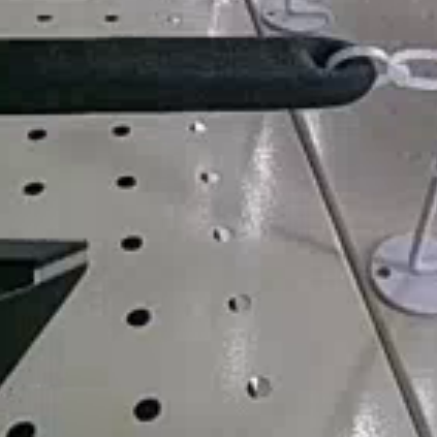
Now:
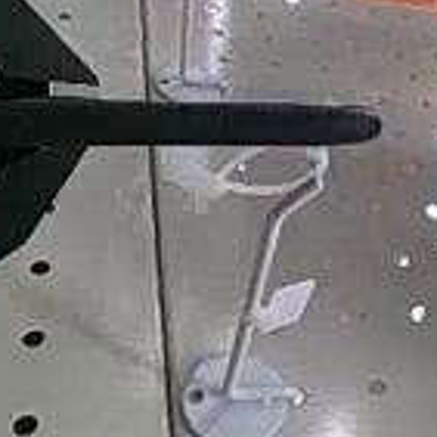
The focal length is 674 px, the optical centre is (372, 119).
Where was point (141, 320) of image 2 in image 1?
[312, 214]
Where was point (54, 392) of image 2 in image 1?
[252, 275]
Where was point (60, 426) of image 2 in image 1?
[265, 302]
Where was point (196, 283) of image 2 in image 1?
[352, 180]
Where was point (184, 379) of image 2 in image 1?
[366, 259]
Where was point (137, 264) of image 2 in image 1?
[294, 169]
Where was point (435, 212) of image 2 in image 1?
out of view
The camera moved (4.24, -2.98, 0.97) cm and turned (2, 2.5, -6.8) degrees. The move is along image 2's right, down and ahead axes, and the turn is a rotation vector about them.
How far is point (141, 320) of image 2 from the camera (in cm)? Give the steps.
Match in image 1: (312, 214)
Lens distortion: small
Corrected for the turn = (312, 214) rotated by (-2, -2.5, 6.8) degrees = (270, 229)
Disparity in x = 270 - 141 = 129 px
Pixels from centre = 270 - 372 = -102 px
Depth = (focal length · move right - pixels from centre · move ahead) / disparity = (674 · 4.24 - (-102) · 0.97) / 129 = (2857.76 - (-98.94)) / 129 = 2956.7 / 129 = 22.9 cm
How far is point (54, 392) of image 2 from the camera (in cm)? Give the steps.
Match in image 1: (252, 275)
Lens distortion: small
Corrected for the turn = (252, 275) rotated by (-2, -2.5, 6.8) degrees = (201, 284)
Disparity in x = 201 - 54 = 147 px
Pixels from centre = 201 - 372 = -171 px
Depth = (focal length · move right - pixels from centre · move ahead) / disparity = (674 · 4.24 - (-171) · 0.97) / 147 = (2857.76 - (-165.87)) / 147 = 3023.63 / 147 = 20.6 cm
